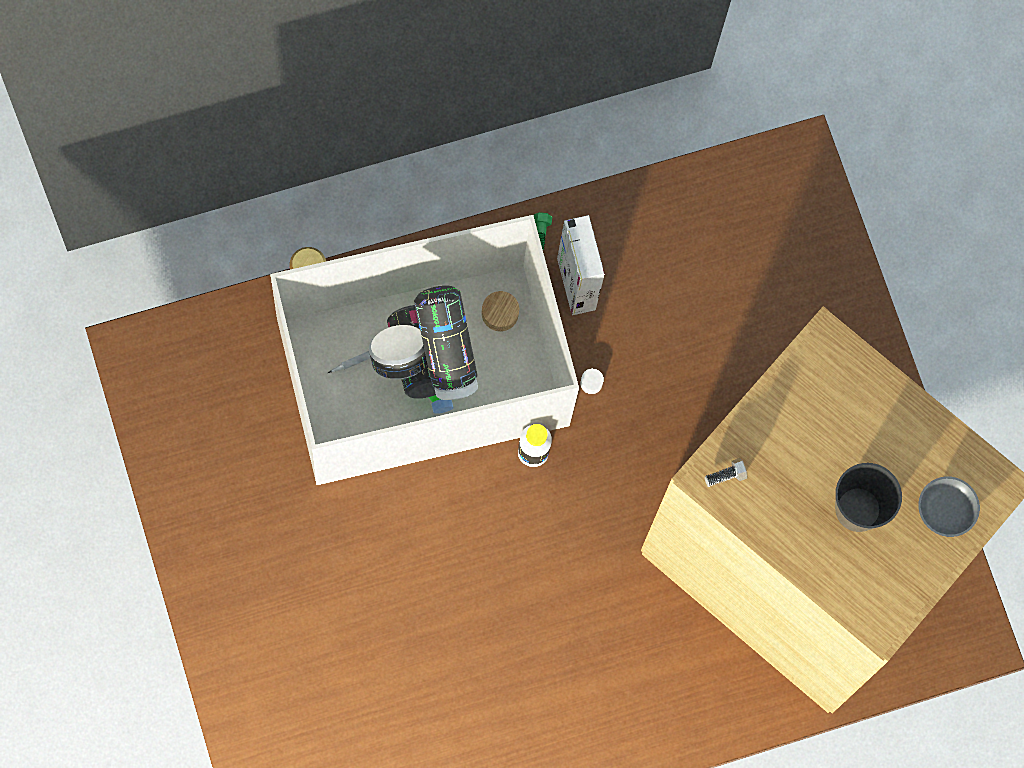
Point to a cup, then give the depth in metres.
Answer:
[867,497], 3.553 metres

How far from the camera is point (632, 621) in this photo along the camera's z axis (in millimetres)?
3972

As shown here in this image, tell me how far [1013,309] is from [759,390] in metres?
1.34

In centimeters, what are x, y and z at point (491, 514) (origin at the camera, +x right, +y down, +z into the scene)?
(-3.0, 19.0, 400.4)

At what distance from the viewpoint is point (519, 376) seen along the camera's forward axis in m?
4.06

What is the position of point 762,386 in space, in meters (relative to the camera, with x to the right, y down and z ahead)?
(0.327, 0.003, 3.590)

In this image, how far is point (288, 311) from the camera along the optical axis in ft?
13.22

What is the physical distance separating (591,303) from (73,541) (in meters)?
1.10

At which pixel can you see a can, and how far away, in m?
[398, 352], 3.872 m

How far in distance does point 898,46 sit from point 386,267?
4.545 feet

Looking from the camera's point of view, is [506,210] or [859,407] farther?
[506,210]

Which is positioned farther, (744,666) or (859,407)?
(744,666)

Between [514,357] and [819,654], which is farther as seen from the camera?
[514,357]

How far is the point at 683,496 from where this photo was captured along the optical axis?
356.7cm

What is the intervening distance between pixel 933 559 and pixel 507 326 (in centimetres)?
81.4

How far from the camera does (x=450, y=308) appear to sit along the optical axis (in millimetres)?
3815

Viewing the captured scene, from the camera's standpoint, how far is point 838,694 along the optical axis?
3.82 m

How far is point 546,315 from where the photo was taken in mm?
3962

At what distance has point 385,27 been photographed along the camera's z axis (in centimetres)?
424.2
